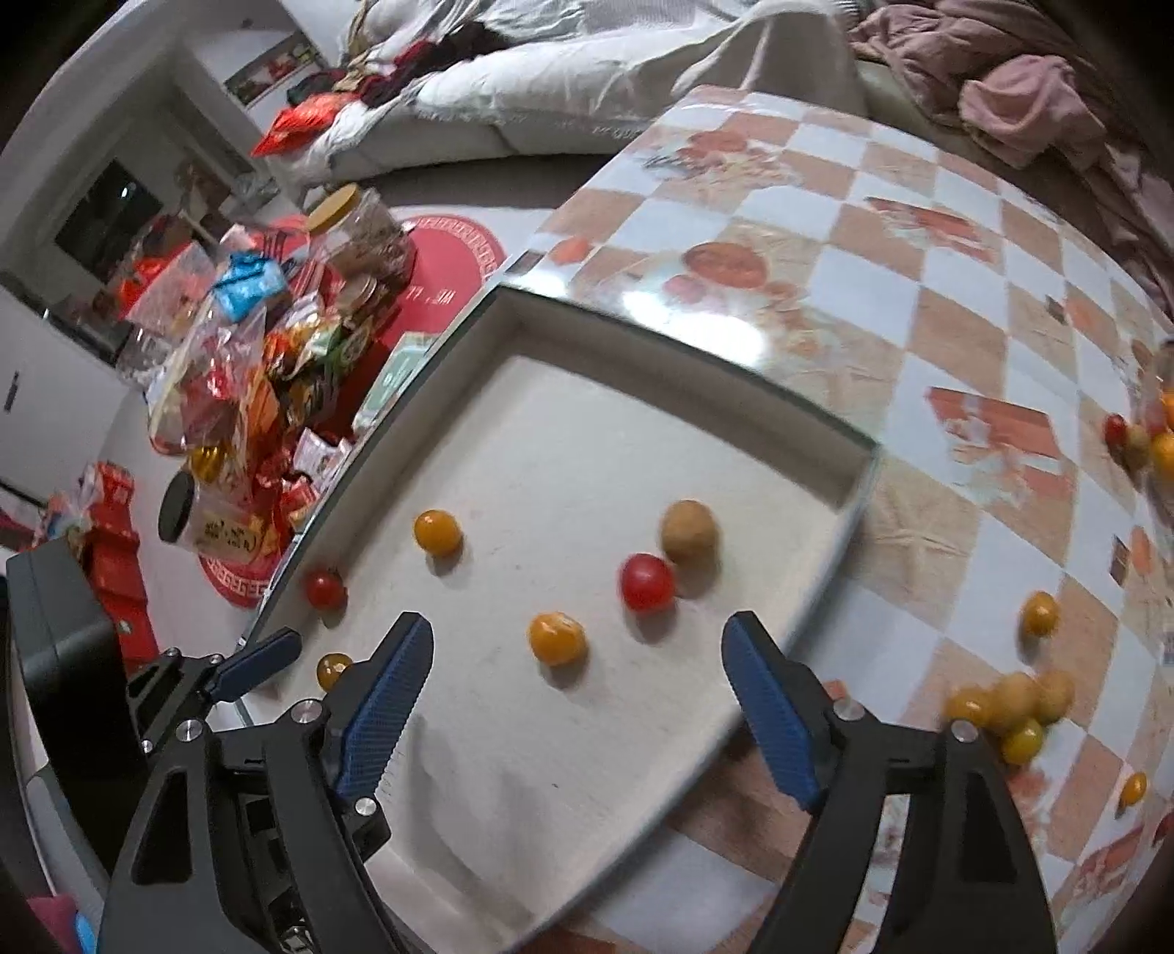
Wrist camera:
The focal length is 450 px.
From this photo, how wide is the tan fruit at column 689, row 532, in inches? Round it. 1 in
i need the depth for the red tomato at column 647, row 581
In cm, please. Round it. 16 cm
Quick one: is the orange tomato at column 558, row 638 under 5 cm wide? yes
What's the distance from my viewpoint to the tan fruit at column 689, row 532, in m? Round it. 0.16 m
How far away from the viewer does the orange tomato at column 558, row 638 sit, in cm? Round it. 17 cm
